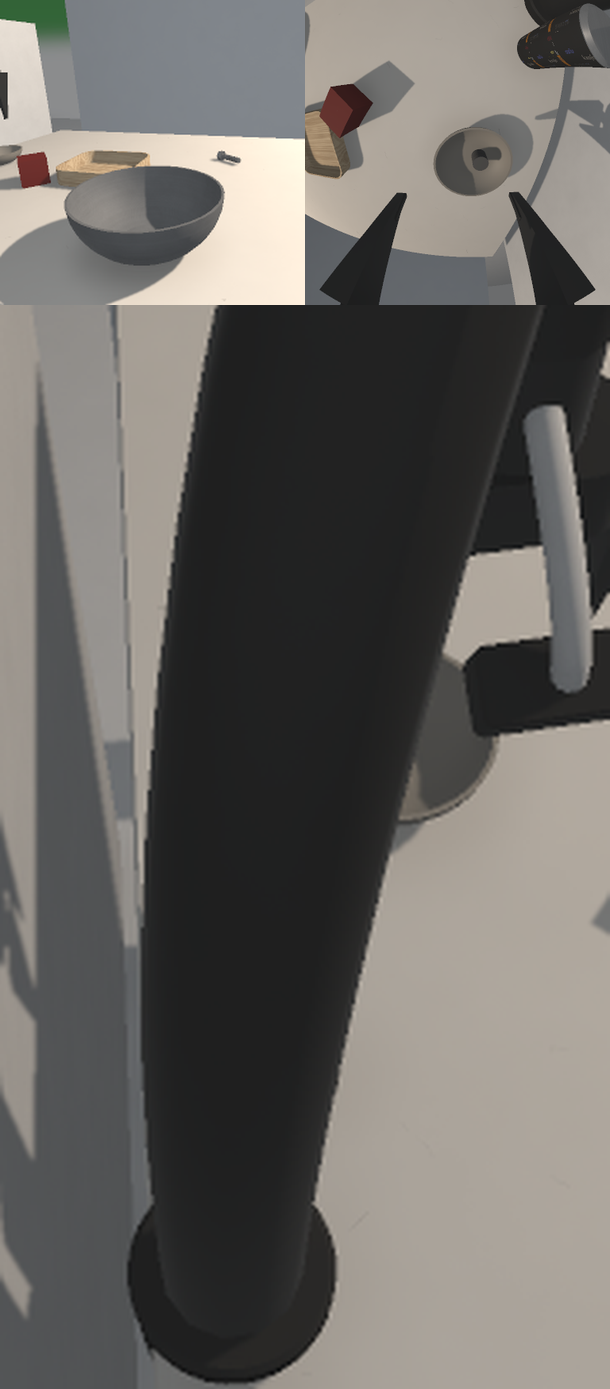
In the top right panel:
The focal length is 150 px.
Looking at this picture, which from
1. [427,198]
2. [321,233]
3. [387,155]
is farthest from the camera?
[321,233]

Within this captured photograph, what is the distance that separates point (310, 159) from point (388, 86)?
0.960ft

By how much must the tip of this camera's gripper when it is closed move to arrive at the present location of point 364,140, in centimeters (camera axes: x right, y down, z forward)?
(-16.3, -5.7, 10.1)

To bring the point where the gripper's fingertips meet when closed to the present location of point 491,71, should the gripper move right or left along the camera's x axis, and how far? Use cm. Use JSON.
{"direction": "right", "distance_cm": 4.6}

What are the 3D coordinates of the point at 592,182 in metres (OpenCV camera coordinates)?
(0.214, 0.047, 0.165)

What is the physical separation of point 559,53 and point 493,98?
4.51 inches

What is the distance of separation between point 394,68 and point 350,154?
0.181m

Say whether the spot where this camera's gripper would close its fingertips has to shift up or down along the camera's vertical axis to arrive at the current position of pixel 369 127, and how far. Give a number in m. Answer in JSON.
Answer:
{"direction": "up", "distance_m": 0.078}

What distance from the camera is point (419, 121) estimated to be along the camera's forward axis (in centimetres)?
21.1

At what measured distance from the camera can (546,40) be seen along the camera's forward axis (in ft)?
0.303

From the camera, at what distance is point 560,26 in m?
0.067

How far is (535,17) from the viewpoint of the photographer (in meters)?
0.127

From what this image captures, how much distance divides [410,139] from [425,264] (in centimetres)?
52.8

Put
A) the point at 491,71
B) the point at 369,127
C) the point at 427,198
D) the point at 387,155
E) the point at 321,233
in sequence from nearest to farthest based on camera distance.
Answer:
the point at 491,71
the point at 369,127
the point at 387,155
the point at 427,198
the point at 321,233

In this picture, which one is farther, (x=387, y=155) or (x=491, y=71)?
(x=387, y=155)

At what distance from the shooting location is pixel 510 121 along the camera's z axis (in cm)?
21.1

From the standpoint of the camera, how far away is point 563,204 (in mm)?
227

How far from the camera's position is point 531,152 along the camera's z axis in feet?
0.767

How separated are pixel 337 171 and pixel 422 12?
1.091 feet

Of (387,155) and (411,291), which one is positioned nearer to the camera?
(387,155)

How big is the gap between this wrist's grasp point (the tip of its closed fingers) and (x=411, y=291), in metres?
0.540

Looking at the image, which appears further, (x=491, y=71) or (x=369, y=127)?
(x=369, y=127)

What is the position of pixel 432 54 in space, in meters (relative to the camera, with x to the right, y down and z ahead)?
(-0.033, -0.132, 0.168)

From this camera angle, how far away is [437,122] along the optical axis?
0.696ft

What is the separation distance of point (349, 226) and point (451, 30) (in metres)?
0.567

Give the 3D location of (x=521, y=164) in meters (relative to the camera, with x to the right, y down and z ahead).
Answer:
(0.112, 0.020, 0.243)

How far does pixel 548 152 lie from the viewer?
0.996ft
